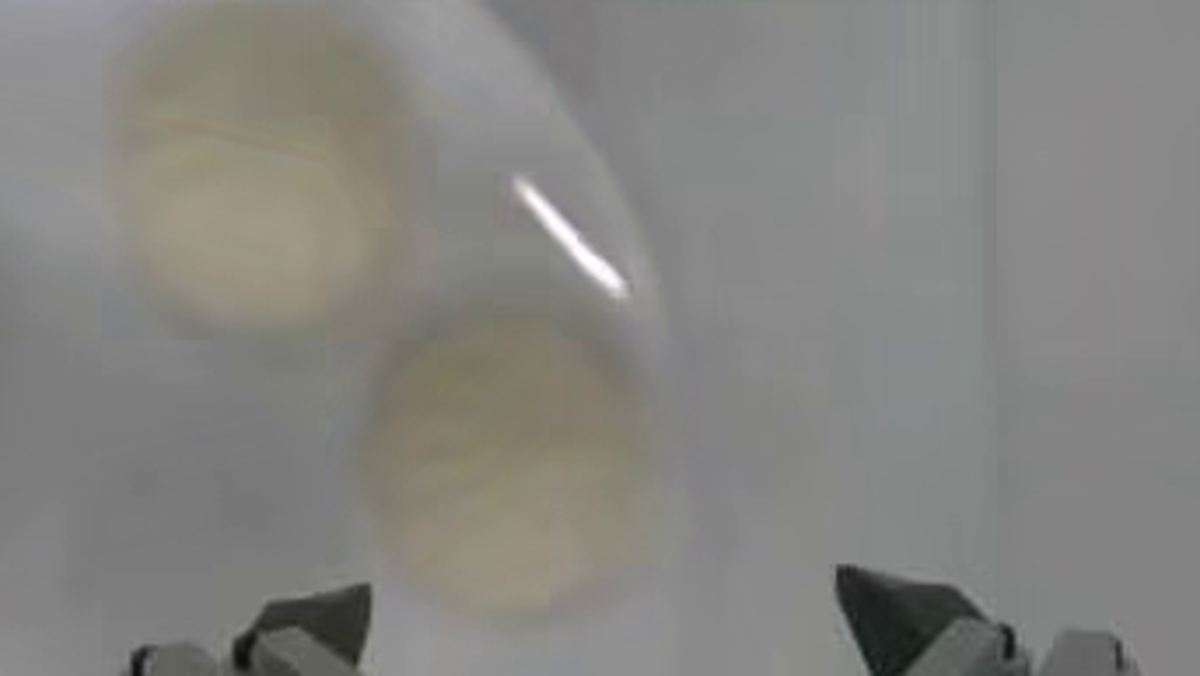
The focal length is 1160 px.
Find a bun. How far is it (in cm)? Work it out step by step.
Position in the image: (505, 457)
Edge pixels: (507, 299), (507, 621)
Apparent span = 621 - 299 = 322 px
Actual span ~ 9.5 cm
Distance from the camera = focal length * actual span / apparent span = 1160 * 9.5 / 322 = 34.2 cm
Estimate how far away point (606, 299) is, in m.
0.356
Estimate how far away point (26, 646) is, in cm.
27.6
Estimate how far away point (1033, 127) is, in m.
0.489
